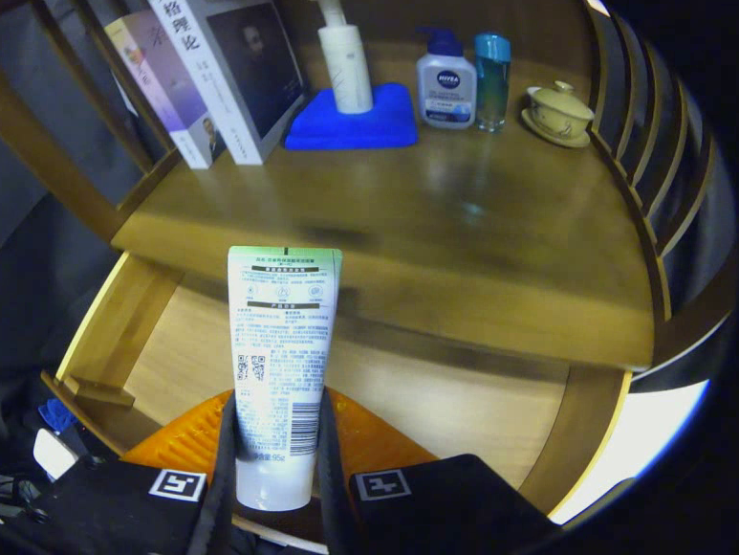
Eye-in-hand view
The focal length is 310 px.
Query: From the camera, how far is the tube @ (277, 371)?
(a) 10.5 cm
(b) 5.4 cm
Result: a
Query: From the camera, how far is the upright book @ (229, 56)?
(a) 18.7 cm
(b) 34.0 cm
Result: a
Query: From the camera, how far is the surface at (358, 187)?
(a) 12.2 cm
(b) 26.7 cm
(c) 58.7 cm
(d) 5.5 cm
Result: b
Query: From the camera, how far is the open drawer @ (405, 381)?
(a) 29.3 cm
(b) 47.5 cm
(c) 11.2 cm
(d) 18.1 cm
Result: a
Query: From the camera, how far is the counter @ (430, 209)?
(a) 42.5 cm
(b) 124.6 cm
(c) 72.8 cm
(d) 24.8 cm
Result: d
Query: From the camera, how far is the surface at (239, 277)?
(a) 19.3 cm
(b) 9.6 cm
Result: b
